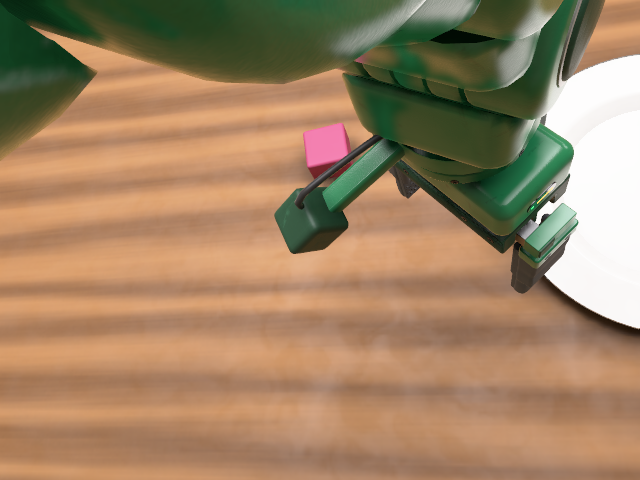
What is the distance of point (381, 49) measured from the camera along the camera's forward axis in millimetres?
139

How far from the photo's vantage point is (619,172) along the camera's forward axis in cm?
48.7

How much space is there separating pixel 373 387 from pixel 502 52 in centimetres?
39.4

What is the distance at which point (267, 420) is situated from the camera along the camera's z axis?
0.494 m

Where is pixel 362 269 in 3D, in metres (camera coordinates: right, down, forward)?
(0.040, 0.028, 0.519)

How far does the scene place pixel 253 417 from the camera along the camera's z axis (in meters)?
0.497

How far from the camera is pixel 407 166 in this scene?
29.9 centimetres

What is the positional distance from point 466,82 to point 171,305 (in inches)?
18.33

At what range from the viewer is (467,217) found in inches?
11.18

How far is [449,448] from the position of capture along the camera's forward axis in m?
0.450

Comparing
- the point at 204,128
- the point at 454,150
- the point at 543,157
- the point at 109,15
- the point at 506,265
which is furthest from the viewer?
the point at 204,128

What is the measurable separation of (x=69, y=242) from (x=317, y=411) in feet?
1.114

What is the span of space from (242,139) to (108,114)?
0.185m

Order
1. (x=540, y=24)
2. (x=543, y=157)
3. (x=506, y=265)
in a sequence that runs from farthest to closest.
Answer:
(x=506, y=265)
(x=543, y=157)
(x=540, y=24)

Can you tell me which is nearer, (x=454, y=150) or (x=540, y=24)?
(x=540, y=24)

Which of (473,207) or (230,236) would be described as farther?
(230,236)

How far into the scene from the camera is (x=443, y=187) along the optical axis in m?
0.274

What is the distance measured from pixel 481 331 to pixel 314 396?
158mm

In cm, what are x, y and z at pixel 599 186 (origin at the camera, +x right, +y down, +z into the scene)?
(24.8, -4.8, 48.7)

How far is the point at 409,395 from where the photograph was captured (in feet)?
1.547

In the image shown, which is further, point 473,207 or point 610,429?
point 610,429

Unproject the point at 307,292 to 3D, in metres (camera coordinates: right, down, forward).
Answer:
(-0.012, 0.050, 0.525)

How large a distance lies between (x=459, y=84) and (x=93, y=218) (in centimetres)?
55.1
